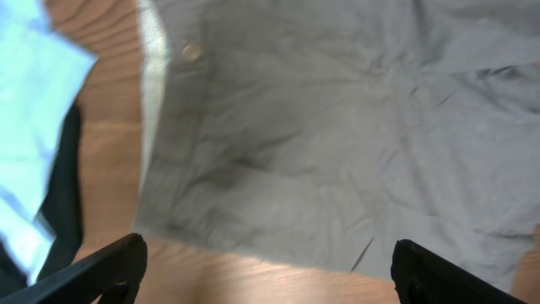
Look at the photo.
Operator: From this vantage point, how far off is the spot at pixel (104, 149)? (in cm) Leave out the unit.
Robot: 30.0
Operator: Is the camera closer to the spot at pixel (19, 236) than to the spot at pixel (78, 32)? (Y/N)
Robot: N.
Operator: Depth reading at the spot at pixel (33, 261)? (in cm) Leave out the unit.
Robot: 32.6
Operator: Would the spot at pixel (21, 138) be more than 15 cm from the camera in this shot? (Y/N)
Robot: Y.
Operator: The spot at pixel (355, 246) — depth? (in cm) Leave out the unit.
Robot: 35.2
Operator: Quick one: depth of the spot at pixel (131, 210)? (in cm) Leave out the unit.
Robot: 32.8
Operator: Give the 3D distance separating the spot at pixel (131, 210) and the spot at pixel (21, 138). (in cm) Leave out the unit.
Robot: 13.1
